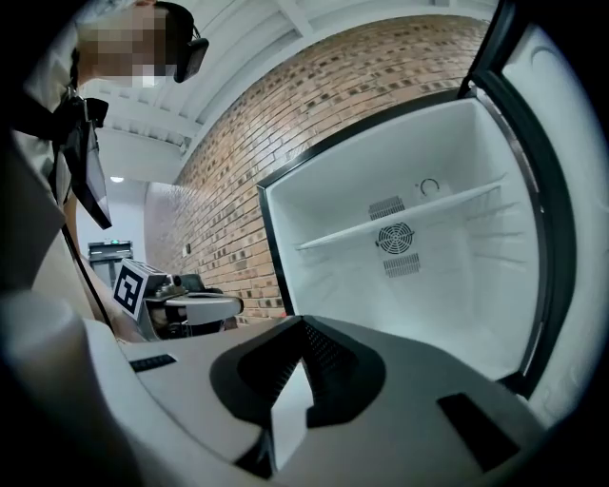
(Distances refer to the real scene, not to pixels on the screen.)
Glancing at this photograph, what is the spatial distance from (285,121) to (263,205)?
26.53 inches

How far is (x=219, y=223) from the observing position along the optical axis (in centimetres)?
91.8

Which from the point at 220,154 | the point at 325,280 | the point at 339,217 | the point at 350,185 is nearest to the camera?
the point at 350,185

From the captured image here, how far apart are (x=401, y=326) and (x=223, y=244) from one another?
1.02 m

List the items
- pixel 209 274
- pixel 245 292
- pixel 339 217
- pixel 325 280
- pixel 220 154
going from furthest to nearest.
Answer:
pixel 209 274
pixel 220 154
pixel 245 292
pixel 339 217
pixel 325 280

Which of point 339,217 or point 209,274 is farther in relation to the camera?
point 209,274

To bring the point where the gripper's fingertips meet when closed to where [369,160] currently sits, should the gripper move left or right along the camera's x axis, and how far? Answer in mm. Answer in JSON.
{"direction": "right", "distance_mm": 121}

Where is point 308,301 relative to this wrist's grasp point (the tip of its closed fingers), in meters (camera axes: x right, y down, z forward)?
(0.020, 0.061, 0.155)

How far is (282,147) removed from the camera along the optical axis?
0.64 meters

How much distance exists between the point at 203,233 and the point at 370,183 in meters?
1.24

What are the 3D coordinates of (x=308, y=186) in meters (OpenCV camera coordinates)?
(0.013, -0.104, 0.263)

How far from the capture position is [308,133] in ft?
1.86

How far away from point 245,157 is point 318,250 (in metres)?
0.80

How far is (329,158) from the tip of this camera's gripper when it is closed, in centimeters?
20.6

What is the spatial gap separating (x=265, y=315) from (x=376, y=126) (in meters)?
0.88

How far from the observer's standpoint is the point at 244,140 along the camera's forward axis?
0.78 m

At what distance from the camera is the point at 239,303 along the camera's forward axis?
17.8 cm

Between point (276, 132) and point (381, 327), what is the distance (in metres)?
0.95

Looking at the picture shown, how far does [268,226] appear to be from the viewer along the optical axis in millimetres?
253

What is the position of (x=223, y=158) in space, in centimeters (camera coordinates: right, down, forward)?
(-58.2, -61.4, 89.4)

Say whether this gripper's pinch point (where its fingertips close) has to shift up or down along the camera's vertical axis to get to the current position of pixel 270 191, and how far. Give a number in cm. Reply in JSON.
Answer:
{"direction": "up", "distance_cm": 14.4}

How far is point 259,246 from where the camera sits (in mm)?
733

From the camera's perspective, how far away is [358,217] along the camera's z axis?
36.0cm

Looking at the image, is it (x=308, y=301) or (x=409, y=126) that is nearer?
(x=409, y=126)

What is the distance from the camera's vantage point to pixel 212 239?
975 mm

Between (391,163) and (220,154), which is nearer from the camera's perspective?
(391,163)

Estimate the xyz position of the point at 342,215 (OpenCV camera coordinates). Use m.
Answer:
(0.108, -0.070, 0.375)
